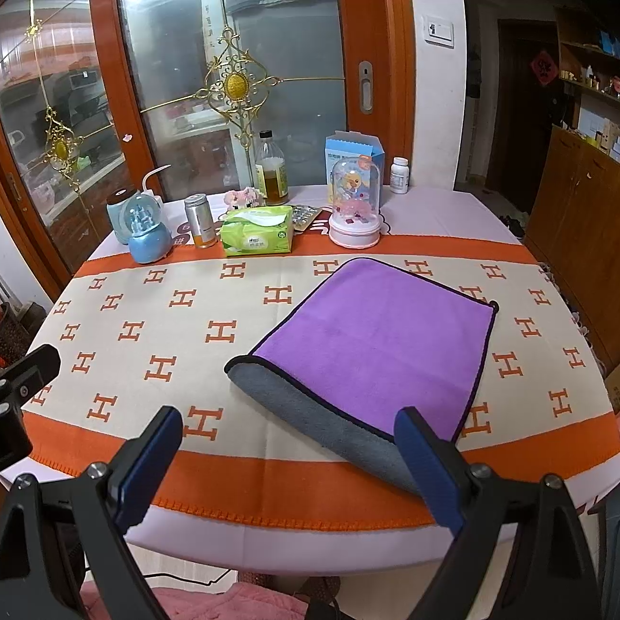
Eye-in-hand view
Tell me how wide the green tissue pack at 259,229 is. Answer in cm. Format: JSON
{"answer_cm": 14.1}
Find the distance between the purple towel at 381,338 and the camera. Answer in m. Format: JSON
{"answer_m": 0.397}
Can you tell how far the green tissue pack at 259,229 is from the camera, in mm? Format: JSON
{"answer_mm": 519}
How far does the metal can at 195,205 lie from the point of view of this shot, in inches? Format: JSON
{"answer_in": 21.2}
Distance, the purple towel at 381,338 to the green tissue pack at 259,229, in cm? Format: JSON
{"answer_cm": 29.8}
